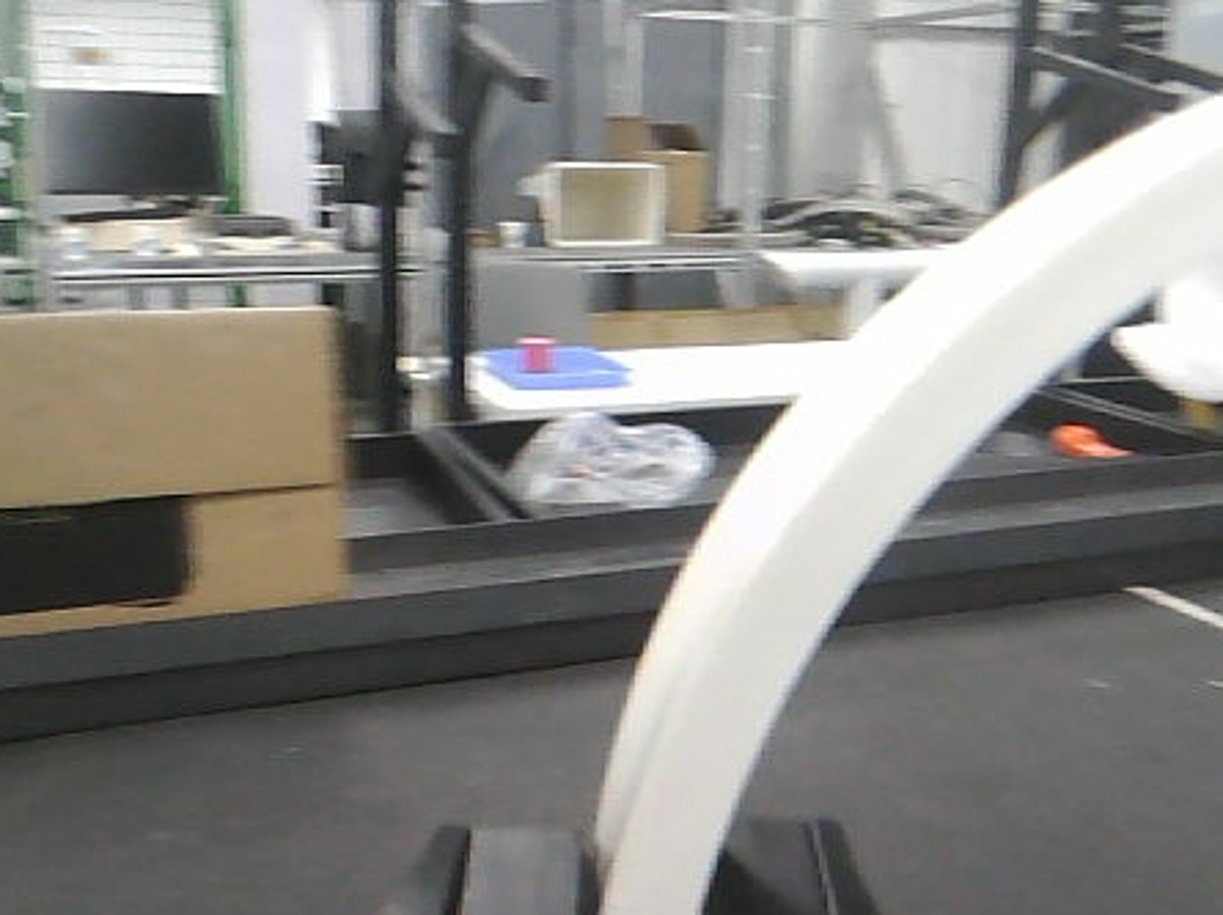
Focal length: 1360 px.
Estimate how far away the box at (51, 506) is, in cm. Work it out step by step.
Actual size ≈ 20.8 cm
Edge pixels: (45, 315), (56, 628)
Apparent size = √((56 − 45)² + (628 − 315)²) = 313 px
Distance = focal length × actual size / apparent size = 1360 × 20.8 / 313 = 90.4 cm
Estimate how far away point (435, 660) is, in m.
1.01
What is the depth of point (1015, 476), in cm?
142.3
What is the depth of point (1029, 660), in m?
1.09
